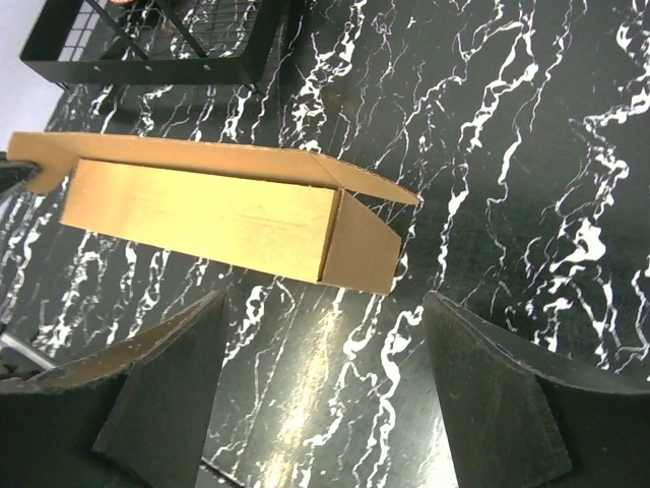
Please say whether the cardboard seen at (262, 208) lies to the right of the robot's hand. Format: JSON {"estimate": false}
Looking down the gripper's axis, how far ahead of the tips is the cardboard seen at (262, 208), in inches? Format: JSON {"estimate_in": 4.2}
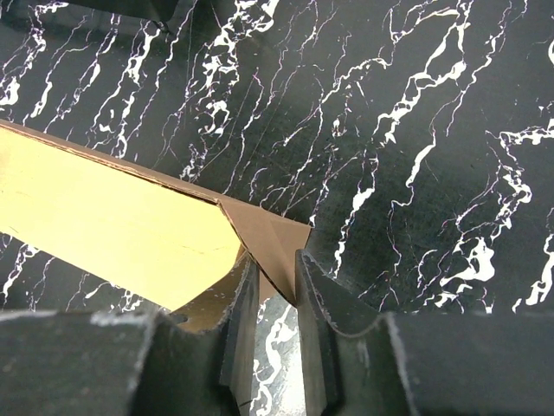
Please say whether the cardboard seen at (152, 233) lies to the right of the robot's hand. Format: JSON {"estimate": false}
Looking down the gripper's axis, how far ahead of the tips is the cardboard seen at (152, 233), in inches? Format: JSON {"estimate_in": 1.0}
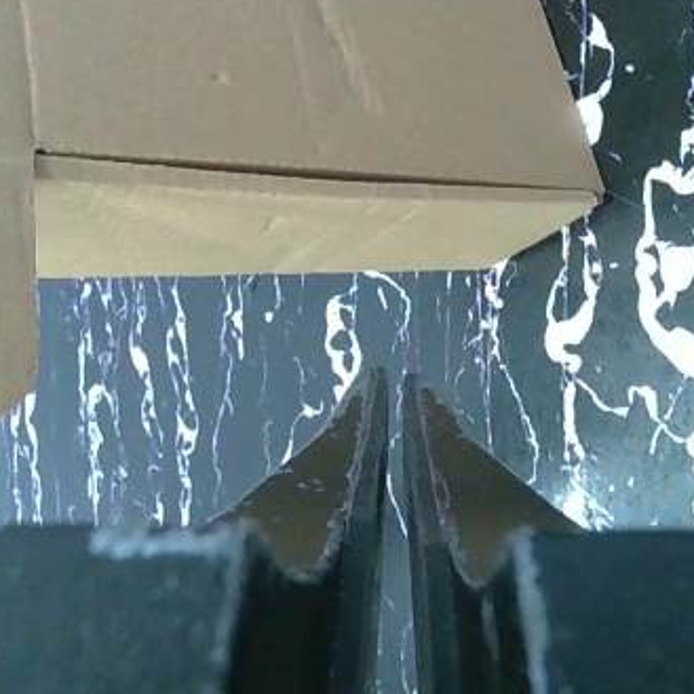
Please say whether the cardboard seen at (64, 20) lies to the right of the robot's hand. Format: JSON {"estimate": false}
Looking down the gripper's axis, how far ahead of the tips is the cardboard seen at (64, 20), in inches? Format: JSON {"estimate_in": 3.2}
